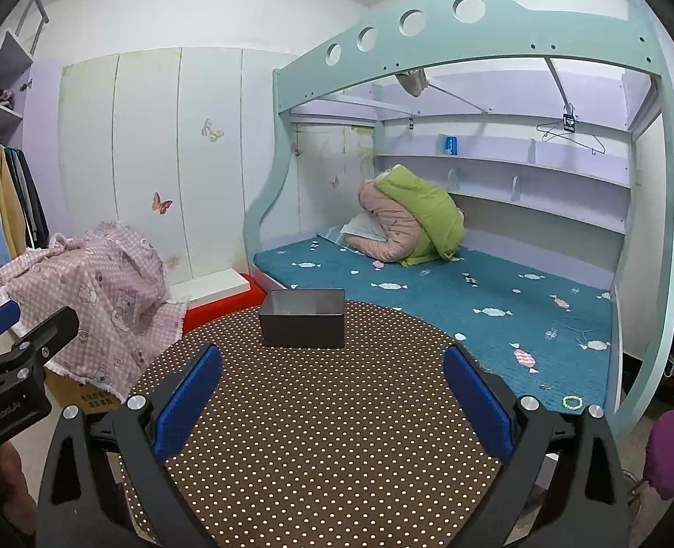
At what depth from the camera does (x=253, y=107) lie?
4.676 ft

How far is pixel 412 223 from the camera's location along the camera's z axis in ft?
4.73

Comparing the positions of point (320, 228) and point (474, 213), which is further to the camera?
point (320, 228)

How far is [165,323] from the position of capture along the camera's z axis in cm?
114.6

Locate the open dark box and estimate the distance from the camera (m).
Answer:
(303, 319), 0.438 m

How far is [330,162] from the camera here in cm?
189.4

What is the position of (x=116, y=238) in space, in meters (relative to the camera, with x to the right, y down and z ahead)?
(-1.007, -0.157, 0.945)

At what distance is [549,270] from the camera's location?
4.234ft

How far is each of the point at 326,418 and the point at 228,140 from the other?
1.60 metres

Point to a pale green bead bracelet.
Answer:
(571, 402)

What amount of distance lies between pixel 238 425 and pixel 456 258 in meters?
1.58

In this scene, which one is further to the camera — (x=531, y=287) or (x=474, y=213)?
(x=474, y=213)

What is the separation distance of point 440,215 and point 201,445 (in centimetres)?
150.3

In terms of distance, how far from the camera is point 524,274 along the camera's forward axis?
4.301ft

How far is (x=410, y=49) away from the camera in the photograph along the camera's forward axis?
695 mm

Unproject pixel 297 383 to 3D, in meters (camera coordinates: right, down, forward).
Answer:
(-0.058, 0.163, 0.383)

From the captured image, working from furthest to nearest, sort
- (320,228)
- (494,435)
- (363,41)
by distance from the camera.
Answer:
1. (320,228)
2. (363,41)
3. (494,435)

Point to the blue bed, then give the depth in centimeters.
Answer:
[488,290], 118.7 centimeters

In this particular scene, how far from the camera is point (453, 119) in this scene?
1.54 meters

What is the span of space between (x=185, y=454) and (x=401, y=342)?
388mm
